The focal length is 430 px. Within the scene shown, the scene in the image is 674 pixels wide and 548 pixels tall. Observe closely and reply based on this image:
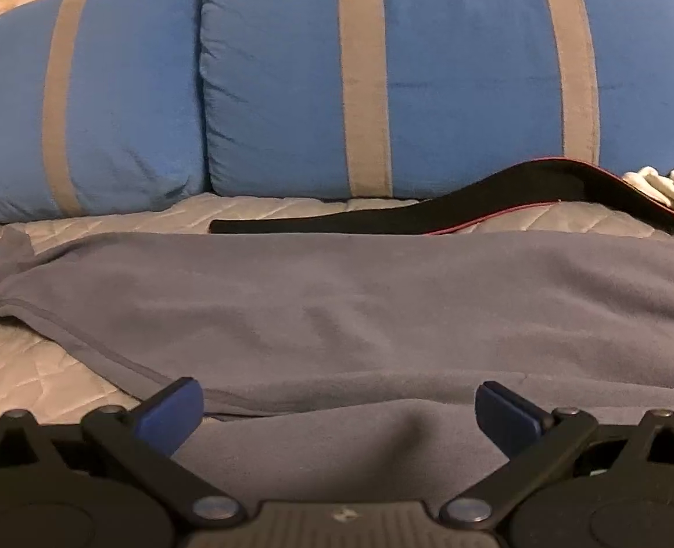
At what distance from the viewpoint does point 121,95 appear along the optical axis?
1.397ft

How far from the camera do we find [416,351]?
0.825 feet

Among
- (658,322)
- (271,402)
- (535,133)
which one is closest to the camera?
(271,402)

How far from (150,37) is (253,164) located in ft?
0.699

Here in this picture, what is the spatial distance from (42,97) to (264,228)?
0.362m

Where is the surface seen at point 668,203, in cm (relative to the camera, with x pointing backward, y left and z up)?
(-31.5, -31.3, 6.8)

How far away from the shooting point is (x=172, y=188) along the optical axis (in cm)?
45.6

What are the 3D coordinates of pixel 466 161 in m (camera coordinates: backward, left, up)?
(-0.394, -0.125, 0.109)

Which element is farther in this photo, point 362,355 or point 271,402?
point 362,355

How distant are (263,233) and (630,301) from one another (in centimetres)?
30.7

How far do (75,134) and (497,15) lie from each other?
1.603 feet

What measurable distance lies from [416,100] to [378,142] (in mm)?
55

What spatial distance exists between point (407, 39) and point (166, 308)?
1.053 feet

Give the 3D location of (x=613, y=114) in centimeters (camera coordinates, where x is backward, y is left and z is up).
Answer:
(-34.8, -27.8, 16.1)

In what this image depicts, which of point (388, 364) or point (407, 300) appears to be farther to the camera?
point (407, 300)

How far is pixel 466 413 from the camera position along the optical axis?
17.3cm

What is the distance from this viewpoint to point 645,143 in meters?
0.350

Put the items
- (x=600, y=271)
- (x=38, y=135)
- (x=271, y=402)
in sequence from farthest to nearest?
(x=38, y=135) → (x=600, y=271) → (x=271, y=402)

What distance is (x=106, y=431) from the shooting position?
7.6 centimetres

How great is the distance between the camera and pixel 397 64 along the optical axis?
375 mm

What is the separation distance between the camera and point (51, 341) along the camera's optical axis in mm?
275

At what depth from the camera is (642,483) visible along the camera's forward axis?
0.169ft

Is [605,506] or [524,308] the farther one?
[524,308]
